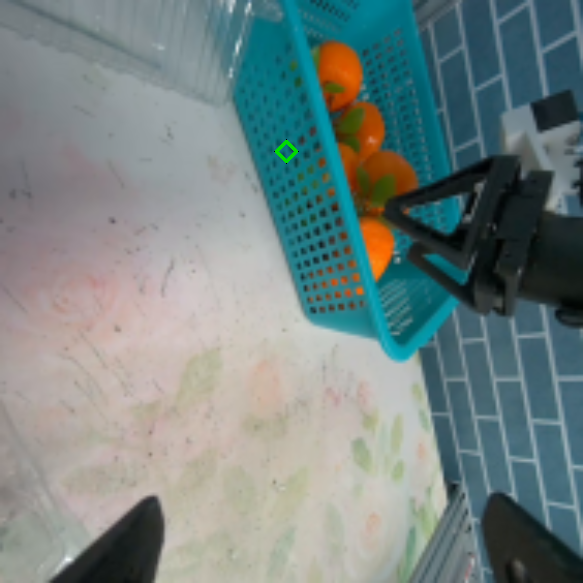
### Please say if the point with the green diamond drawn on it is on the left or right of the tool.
left

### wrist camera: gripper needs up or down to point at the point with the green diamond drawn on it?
up

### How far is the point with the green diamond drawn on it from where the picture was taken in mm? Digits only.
265

